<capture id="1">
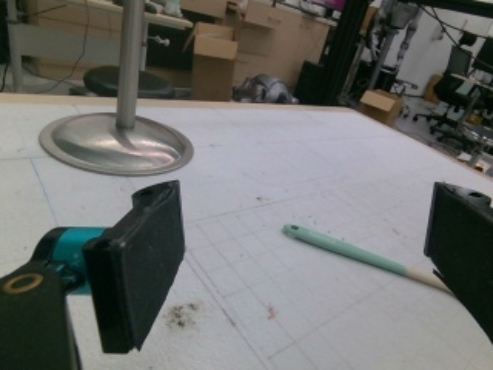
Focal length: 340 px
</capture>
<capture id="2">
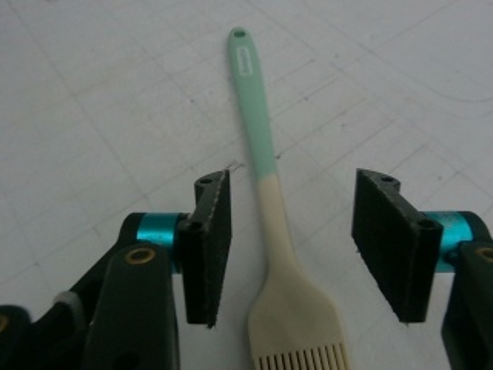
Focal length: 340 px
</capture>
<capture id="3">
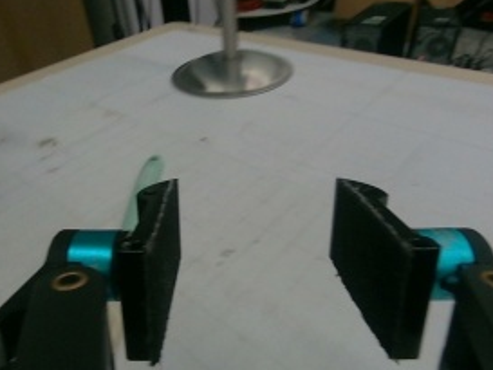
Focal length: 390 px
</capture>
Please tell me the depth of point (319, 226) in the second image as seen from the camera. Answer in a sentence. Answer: The camera depth at point (319, 226) in the second image is 0.138 metres.
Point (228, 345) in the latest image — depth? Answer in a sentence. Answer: Point (228, 345) in the latest image is at a depth of 0.195 metres.
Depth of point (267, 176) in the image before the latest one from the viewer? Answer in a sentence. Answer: The range from the camera to point (267, 176) in the image before the latest one is 0.150 metres.
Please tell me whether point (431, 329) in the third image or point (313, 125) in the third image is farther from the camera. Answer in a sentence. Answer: Of point (431, 329) in the third image and point (313, 125) in the third image, the one sitting further away is point (313, 125) in the third image.
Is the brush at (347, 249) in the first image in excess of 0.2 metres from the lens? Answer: Yes
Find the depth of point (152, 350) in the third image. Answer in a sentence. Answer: The depth of point (152, 350) in the third image is 0.072 metres.
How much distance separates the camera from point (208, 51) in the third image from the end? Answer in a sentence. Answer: The distance between the lens and point (208, 51) in the third image from the end is 2.147 metres.
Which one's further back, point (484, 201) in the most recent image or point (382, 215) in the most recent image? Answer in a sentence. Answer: Looking at point (484, 201) in the most recent image and point (382, 215) in the most recent image, the one further back is point (484, 201) in the most recent image.
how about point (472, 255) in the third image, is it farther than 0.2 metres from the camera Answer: No
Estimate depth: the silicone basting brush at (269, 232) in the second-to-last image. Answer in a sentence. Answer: The silicone basting brush at (269, 232) in the second-to-last image appears at a camera distance of 0.136 metres.
